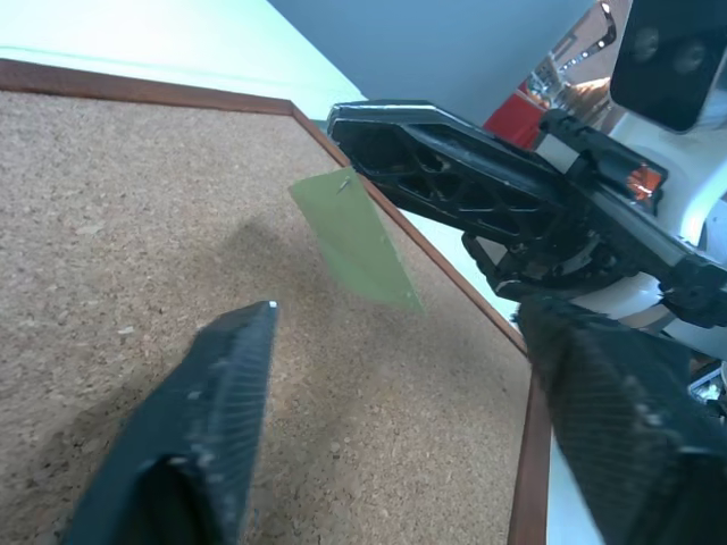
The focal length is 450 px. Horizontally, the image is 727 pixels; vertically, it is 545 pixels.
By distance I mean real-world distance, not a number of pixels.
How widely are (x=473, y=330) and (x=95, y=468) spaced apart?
234mm

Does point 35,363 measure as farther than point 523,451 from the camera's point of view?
No

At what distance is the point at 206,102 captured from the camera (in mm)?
264

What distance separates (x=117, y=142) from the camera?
7.41 inches

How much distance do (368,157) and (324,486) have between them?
0.102m

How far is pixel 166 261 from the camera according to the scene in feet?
0.528

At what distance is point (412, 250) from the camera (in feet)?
1.050

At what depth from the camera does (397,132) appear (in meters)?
0.116

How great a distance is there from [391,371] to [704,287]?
0.126 metres

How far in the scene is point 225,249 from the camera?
0.615 ft

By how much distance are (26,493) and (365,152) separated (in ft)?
0.358

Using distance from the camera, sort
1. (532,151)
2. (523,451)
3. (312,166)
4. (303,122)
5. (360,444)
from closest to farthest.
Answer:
(532,151) < (360,444) < (523,451) < (312,166) < (303,122)

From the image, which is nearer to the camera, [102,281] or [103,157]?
[102,281]

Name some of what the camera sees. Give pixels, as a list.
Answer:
- green note [358, 241]

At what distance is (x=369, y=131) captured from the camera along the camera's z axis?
0.117m

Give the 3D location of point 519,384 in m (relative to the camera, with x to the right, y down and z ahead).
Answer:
(0.100, 0.070, 0.286)

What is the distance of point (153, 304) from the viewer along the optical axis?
0.145 m

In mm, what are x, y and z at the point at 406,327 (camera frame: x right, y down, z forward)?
(23, 28, 240)
